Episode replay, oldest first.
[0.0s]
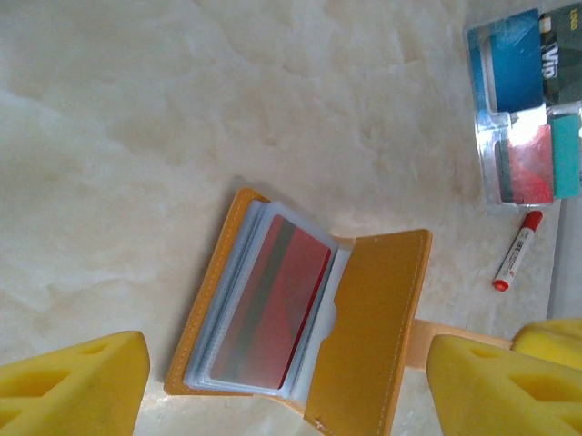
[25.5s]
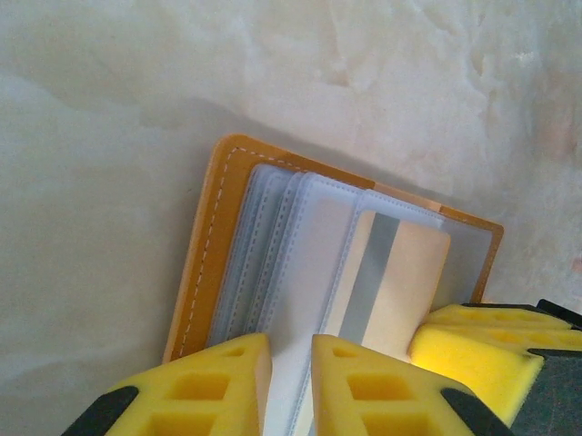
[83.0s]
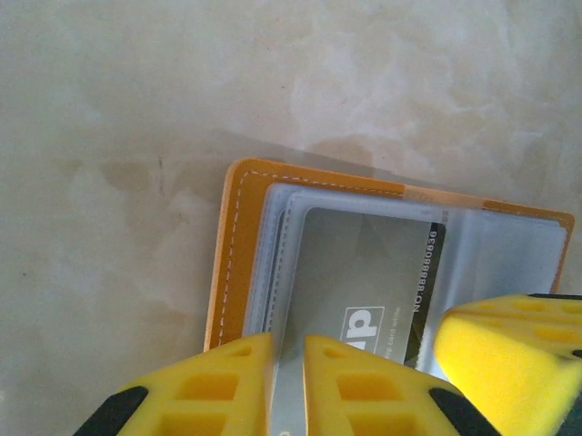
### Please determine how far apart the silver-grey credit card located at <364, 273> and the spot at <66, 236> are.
7.7 cm

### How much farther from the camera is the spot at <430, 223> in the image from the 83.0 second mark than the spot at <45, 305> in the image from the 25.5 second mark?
4.0 cm

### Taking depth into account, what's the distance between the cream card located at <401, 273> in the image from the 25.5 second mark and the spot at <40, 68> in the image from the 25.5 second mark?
10.9 cm

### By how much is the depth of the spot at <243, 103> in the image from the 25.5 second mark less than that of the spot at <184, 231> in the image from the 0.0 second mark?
7.8 cm

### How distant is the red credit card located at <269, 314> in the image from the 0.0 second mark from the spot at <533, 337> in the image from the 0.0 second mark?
11.5 cm

